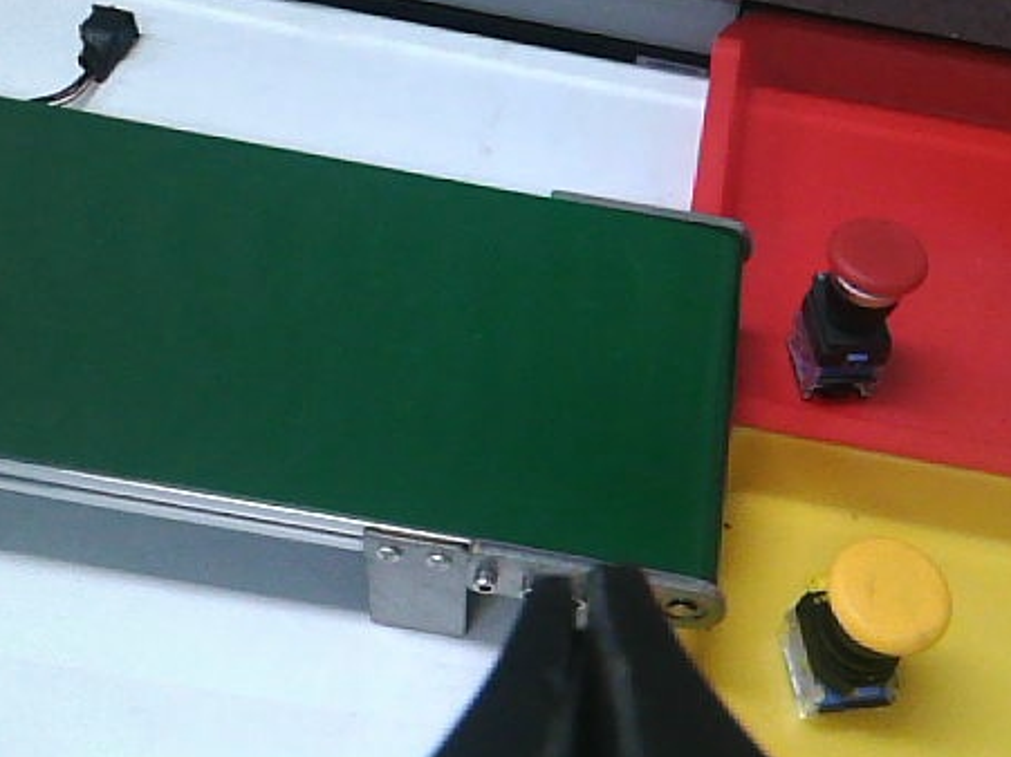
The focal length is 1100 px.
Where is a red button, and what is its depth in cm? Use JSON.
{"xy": [875, 254], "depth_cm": 41.2}
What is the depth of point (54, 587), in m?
0.388
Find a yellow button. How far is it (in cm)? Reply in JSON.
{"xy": [891, 601], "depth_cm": 33.3}
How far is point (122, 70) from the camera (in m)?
0.538
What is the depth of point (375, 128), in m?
0.532
